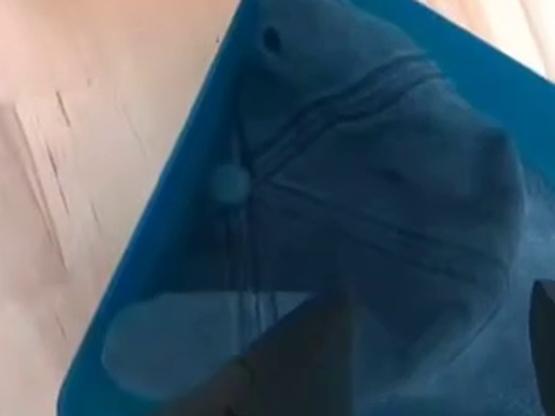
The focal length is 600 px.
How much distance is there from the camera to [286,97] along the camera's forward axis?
0.222m

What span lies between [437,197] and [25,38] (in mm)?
176

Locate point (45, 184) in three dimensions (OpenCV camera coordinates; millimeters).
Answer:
(-88, -9, 257)

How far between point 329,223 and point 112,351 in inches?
3.68

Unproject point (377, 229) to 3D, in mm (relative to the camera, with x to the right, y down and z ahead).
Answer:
(39, 8, 227)

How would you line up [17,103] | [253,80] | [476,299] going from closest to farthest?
[476,299]
[253,80]
[17,103]

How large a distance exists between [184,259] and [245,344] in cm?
6.6

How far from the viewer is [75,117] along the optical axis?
0.261 metres

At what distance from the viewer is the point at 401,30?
0.228 m

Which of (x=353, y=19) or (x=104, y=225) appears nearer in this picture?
(x=353, y=19)

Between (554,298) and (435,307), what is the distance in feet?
0.361

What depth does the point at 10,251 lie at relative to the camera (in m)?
0.252

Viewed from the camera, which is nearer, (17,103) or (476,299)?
(476,299)

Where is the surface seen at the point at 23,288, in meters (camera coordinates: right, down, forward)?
(-0.095, 0.031, 0.252)

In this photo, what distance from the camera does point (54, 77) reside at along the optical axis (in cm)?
26.1

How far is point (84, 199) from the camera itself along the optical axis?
25.9 centimetres

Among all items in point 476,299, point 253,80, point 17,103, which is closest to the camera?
point 476,299

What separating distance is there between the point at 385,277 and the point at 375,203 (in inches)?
1.13

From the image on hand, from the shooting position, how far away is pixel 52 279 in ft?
0.834

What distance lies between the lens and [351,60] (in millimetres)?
196

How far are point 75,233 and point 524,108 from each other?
0.193 metres

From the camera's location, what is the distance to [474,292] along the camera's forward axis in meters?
0.194

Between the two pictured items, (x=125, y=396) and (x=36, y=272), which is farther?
(x=36, y=272)
